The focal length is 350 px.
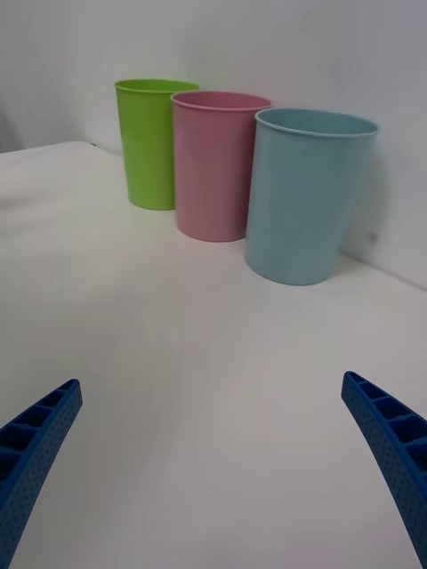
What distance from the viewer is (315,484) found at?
0.30 metres

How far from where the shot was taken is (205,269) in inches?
22.02

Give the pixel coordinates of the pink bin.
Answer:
(214,168)

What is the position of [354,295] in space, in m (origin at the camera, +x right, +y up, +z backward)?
(0.217, -0.013, -0.524)

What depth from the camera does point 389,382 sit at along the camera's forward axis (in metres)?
0.40

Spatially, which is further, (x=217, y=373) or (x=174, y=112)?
(x=174, y=112)

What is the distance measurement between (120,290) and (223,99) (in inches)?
15.26

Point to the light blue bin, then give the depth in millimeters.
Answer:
(305,200), 452 millimeters

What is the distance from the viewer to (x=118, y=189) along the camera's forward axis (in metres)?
0.80

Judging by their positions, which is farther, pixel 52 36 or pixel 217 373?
pixel 52 36

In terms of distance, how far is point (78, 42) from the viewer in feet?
2.96

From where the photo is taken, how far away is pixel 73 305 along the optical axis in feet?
1.56

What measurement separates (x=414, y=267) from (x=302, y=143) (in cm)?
28.8

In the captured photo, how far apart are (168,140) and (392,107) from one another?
14.38 inches

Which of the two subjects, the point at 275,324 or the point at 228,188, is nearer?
the point at 275,324

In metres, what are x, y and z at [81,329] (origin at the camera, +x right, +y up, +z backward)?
(-0.162, -0.053, -0.439)

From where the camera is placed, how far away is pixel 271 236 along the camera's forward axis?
504 mm

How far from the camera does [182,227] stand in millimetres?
647

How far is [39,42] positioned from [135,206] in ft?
2.39
